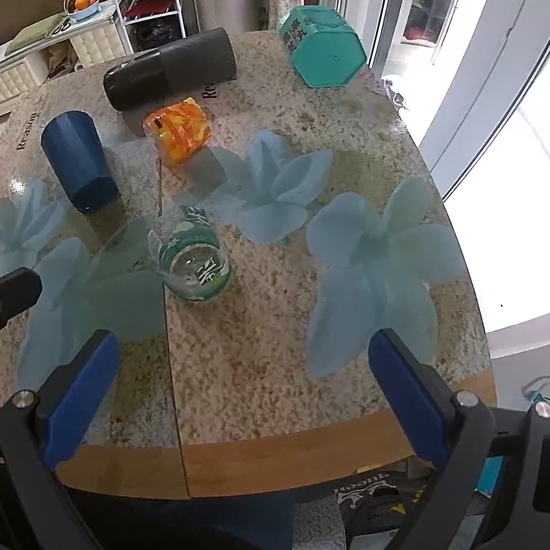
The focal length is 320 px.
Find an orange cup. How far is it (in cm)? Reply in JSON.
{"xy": [182, 135], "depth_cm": 32.1}
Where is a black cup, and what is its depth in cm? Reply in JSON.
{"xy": [171, 69], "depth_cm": 36.3}
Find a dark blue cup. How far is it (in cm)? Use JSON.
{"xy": [80, 162], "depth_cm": 30.5}
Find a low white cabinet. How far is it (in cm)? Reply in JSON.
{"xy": [36, 62], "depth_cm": 139.9}
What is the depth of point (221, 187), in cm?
35.1
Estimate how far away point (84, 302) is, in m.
0.303
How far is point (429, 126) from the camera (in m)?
0.734
